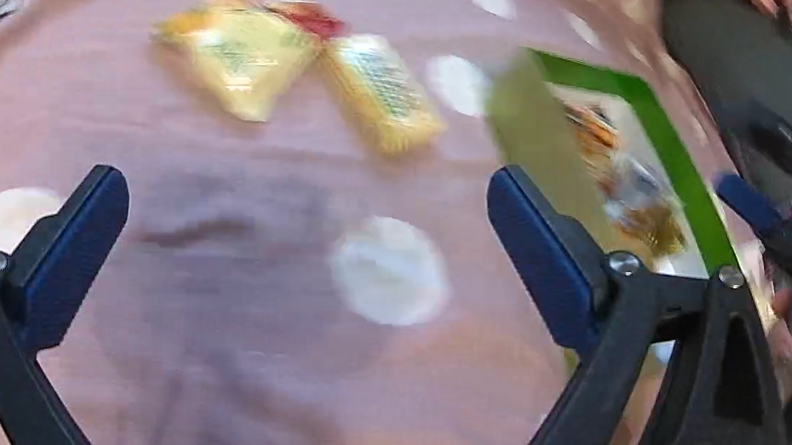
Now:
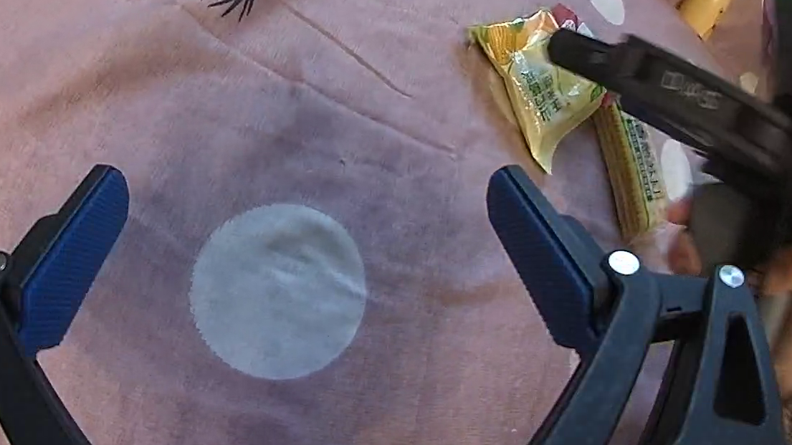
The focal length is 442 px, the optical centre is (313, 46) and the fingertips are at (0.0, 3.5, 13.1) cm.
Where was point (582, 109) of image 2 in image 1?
[293, 58]
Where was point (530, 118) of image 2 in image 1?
[223, 80]
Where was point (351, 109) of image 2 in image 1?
[54, 116]
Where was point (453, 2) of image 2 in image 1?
[148, 11]
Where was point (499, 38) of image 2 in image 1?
[181, 25]
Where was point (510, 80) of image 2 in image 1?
[199, 56]
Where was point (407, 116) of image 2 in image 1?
[103, 109]
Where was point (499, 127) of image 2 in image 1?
[196, 96]
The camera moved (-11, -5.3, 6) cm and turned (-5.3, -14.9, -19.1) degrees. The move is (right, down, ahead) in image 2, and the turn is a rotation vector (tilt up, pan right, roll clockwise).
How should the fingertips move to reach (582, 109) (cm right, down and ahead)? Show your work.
In image 1: (293, 58)
Lens distortion: too large to triangulate
Depth ≈ 24.2 cm
Right of the camera ≈ 17.2 cm
Down from the camera ≈ 4.1 cm
From the fingertips = (right, down, depth) - fingertips = (17.2, 4.1, 24.2) - (0.0, 3.5, 13.1) = (17.2, 0.6, 11.1) cm
Is that point where the fingertips would close? no
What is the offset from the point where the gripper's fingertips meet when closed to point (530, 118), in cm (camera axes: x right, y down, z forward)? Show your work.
In image 1: (223, 80)
Lens distortion: too large to triangulate
Depth ≈ 23.1 cm
Right of the camera ≈ 12.6 cm
Down from the camera ≈ 4.2 cm
From the fingertips = (right, down, depth) - fingertips = (12.6, 4.2, 23.1) - (0.0, 3.5, 13.1) = (12.6, 0.7, 10.0) cm
Is that point where the fingertips would close? no
